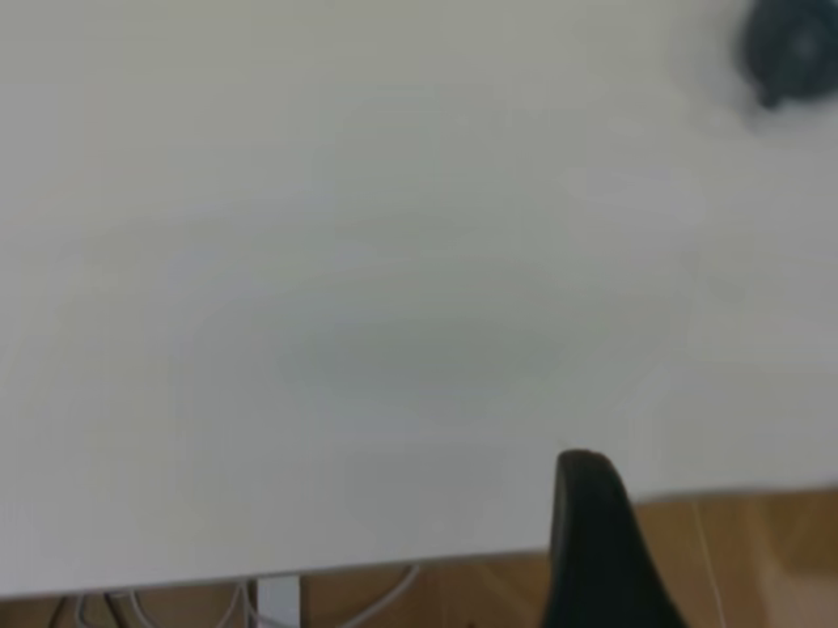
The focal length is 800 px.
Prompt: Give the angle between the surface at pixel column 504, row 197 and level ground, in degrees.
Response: about 0°

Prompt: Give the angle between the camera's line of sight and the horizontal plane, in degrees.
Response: about 67°

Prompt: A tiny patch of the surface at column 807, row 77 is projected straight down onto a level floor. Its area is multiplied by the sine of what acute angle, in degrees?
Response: about 19°

